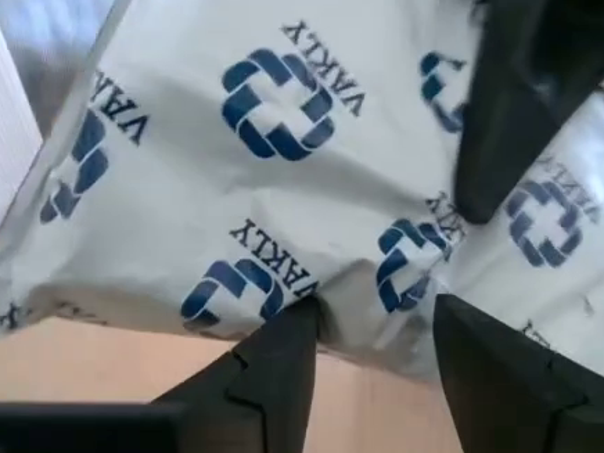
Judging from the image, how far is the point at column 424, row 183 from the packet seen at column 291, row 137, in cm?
3.4
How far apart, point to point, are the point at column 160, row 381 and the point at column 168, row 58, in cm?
12.9
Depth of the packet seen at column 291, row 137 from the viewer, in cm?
10.5
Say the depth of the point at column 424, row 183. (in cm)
10.9
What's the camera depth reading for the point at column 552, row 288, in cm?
10.8
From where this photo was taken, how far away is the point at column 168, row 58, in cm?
10.4
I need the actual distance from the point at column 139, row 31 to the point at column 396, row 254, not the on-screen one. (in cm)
7.8
